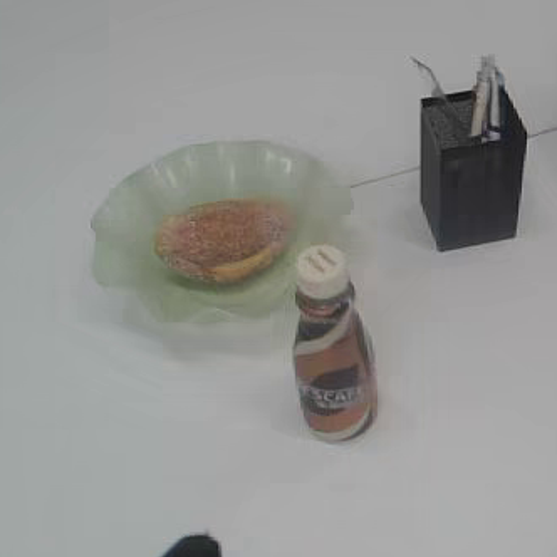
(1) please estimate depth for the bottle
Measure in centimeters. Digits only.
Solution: 53.6
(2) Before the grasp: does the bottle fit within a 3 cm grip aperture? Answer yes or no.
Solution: no
